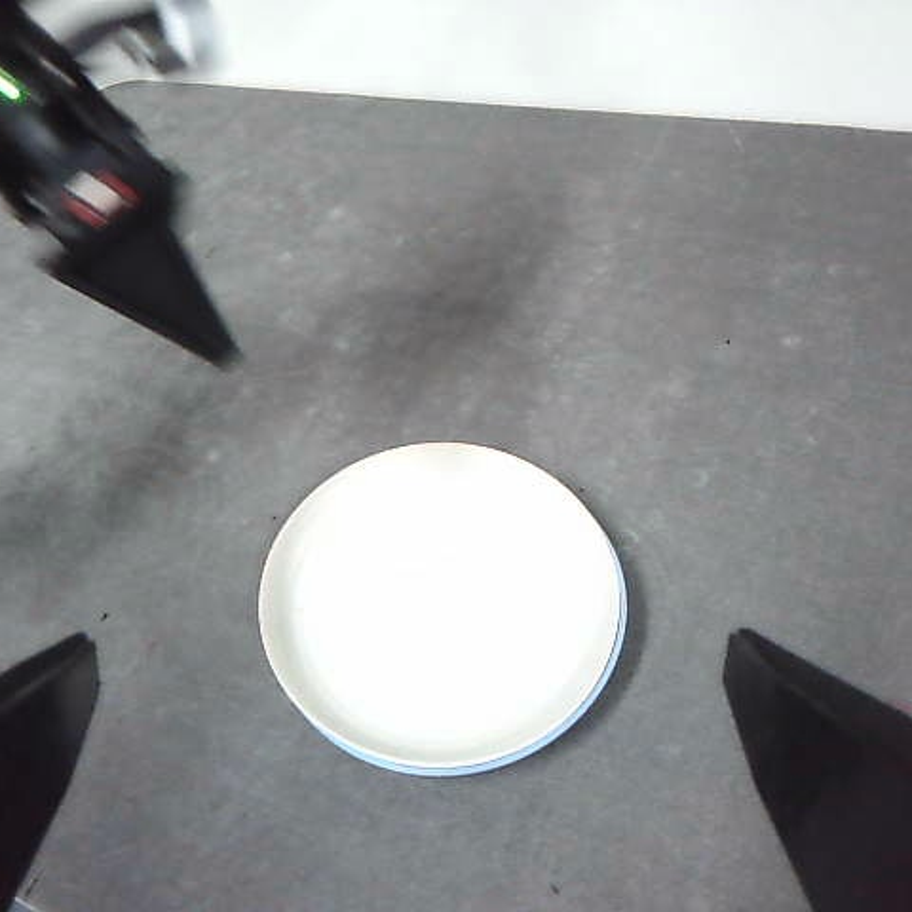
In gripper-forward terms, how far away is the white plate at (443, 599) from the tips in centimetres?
That'd be 33.7 centimetres.
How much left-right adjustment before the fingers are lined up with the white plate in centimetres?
1.9 centimetres to the right, more or less.
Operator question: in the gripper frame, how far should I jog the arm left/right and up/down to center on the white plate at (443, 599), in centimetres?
Shift 1.9 centimetres to the right and 19.2 centimetres down.
